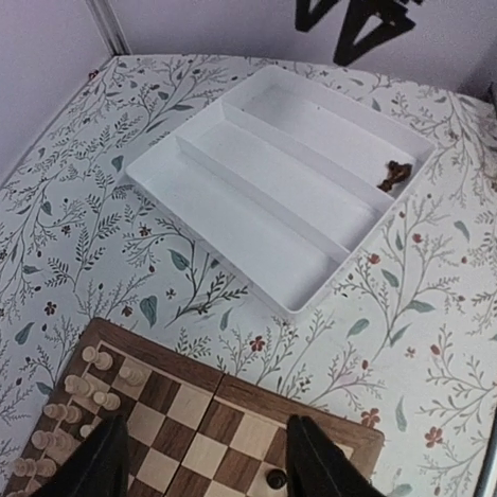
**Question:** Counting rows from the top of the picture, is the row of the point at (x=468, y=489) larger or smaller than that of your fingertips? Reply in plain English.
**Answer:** The row number is larger for the point at (x=468, y=489).

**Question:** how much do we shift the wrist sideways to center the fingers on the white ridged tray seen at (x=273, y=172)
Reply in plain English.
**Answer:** 77 millimetres right to line up with the white ridged tray.

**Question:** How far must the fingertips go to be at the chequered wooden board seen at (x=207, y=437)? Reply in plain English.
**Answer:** About 197 millimetres from the chequered wooden board seen at (x=207, y=437).

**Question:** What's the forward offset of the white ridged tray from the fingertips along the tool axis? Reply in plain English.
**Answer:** Still 346 millimetres.

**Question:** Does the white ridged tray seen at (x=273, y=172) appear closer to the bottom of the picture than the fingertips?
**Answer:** No.

